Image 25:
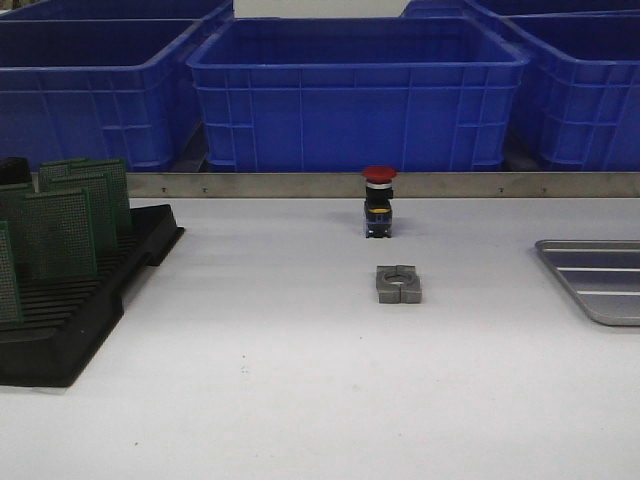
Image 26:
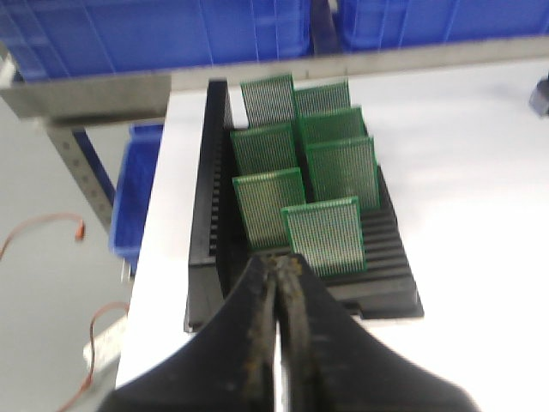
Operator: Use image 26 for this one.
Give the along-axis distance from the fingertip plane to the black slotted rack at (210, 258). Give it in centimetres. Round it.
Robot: 16
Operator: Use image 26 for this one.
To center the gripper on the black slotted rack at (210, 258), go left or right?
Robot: left
